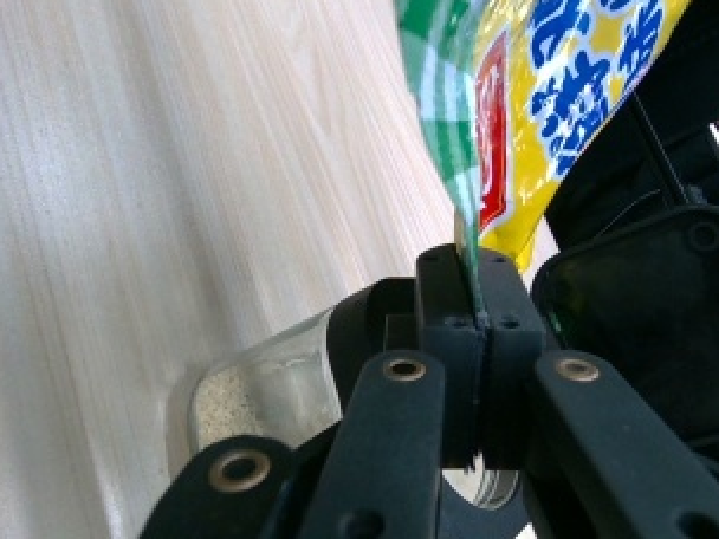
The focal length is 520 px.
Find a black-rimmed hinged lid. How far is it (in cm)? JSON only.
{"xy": [644, 296], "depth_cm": 17.4}
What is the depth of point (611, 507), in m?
0.050
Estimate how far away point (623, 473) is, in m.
0.053
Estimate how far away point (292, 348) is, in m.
0.142
